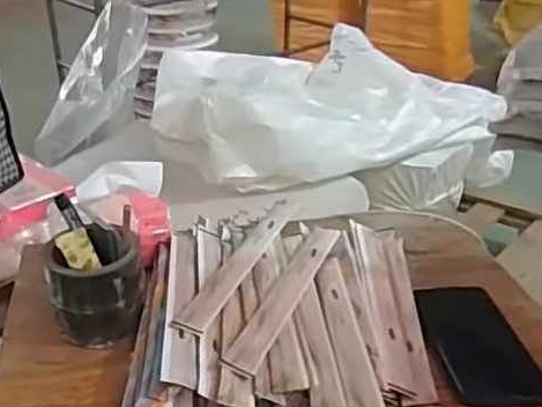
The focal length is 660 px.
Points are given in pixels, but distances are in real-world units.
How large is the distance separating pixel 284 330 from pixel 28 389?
0.244 metres

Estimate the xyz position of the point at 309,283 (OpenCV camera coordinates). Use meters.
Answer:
(0.035, 0.081, 0.671)

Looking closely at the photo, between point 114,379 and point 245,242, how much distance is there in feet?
0.700

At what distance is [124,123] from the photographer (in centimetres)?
213.3

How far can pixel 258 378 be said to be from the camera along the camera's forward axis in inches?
21.31

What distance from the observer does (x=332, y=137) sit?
1.566 meters

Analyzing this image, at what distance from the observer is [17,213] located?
1094 mm

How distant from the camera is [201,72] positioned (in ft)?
5.613

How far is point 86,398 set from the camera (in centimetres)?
57.2

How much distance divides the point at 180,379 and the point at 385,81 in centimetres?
147.6

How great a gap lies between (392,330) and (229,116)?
0.888 metres

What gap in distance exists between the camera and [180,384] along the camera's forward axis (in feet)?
1.714

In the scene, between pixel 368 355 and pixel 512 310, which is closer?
pixel 368 355

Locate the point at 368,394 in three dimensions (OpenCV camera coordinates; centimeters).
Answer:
(7.5, 15.4, 54.1)

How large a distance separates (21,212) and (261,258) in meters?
0.574

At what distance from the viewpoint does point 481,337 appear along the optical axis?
2.168ft

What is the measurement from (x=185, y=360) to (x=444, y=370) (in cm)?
23.5

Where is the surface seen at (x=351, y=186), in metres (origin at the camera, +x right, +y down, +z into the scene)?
(0.177, -0.036, 1.593)

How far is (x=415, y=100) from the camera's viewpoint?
5.890ft

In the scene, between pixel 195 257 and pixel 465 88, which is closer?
pixel 195 257

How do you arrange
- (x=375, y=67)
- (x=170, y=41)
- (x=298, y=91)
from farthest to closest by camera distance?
(x=170, y=41), (x=375, y=67), (x=298, y=91)

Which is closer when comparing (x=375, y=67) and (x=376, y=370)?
(x=376, y=370)

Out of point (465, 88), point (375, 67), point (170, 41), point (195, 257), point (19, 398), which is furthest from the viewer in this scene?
point (170, 41)
